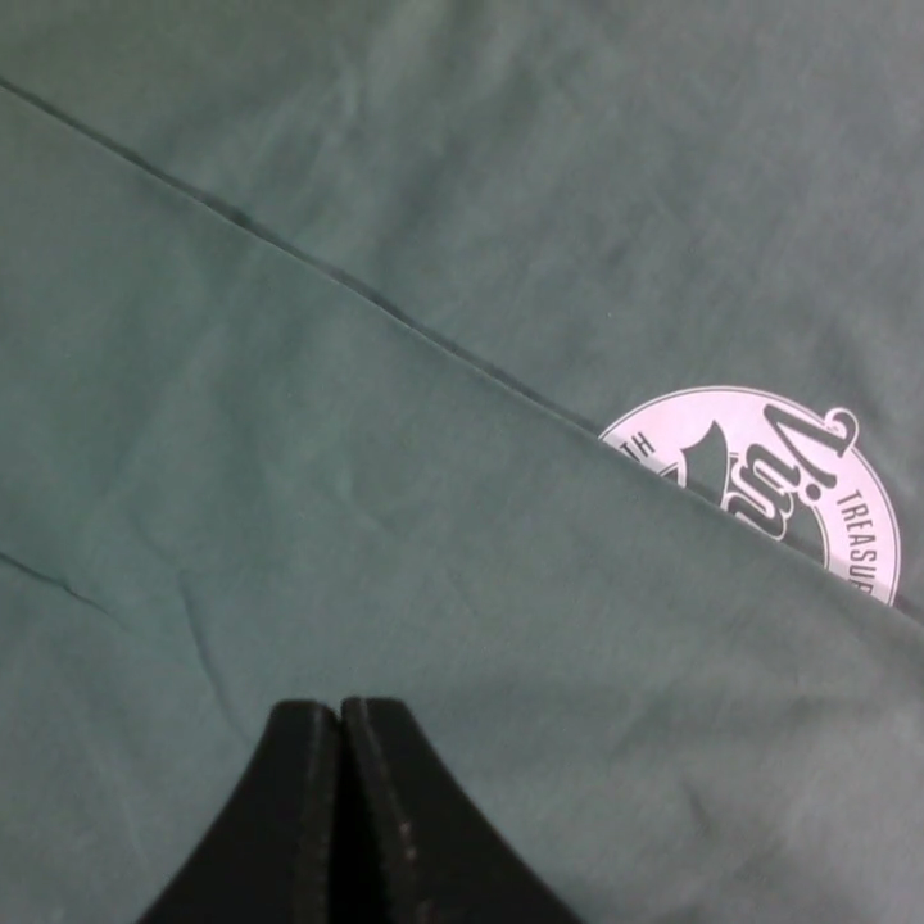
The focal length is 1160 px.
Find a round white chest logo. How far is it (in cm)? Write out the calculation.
Position in the image: (757, 453)
Edge pixels: (745, 521), (808, 410)
Apparent size = sqrt((808 - 745)^2 + (521 - 410)^2) = 128 px
Physical size: about 3.2 cm
Distance from the camera = focal length * physical size / apparent size = 1160 * 3.2 / 128 = 29.0 cm
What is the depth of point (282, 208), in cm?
29.5
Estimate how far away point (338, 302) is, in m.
0.292
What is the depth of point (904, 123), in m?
0.295
